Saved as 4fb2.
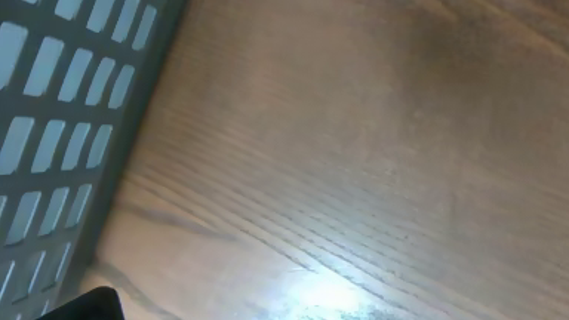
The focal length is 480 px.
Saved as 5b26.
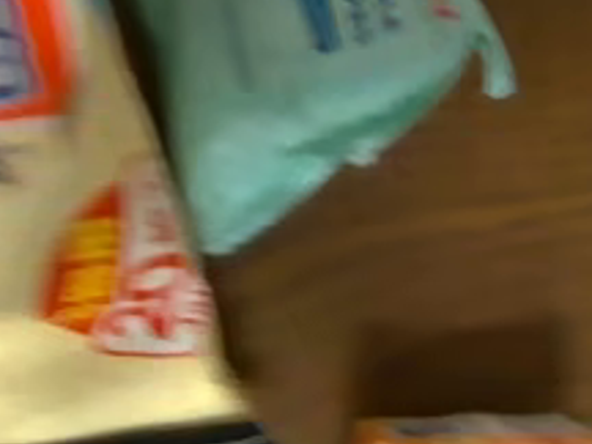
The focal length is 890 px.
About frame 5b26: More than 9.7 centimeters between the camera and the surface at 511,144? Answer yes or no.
Yes
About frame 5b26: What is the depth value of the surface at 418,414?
About 20.5 centimeters
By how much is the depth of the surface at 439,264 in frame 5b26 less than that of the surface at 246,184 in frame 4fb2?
11.2 centimeters
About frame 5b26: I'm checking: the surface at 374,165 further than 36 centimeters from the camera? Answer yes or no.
No
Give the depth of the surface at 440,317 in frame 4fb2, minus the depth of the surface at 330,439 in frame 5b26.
8.4 centimeters
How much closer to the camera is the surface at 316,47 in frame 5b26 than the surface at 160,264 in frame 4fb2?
16.4 centimeters
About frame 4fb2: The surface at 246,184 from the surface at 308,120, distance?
About 5.8 centimeters
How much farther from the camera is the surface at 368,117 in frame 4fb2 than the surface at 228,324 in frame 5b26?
10.2 centimeters
